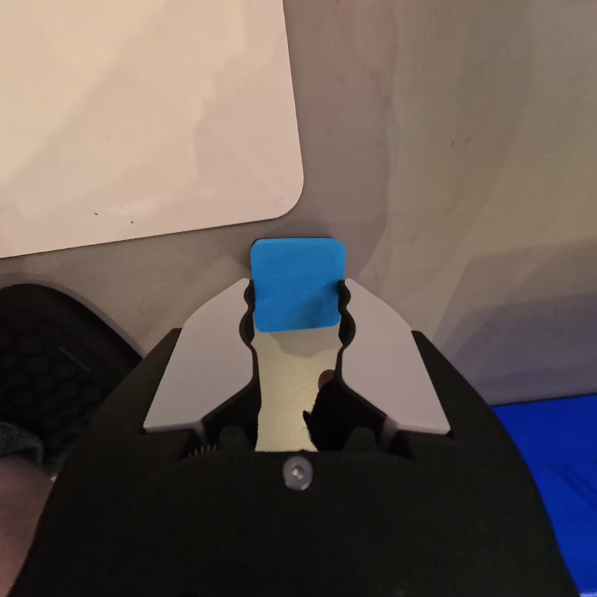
the whiteboard at <129, 113> z distance from camera: 4.9 inches
camera-to-blue sheet at <549, 468> distance: 5.7 inches
point <479, 229> depth value: 5.8 inches
point <356, 202> vs point <97, 404> nearer: point <356, 202>
farther from camera (point <209, 440> vs point <261, 180>): point <261, 180>
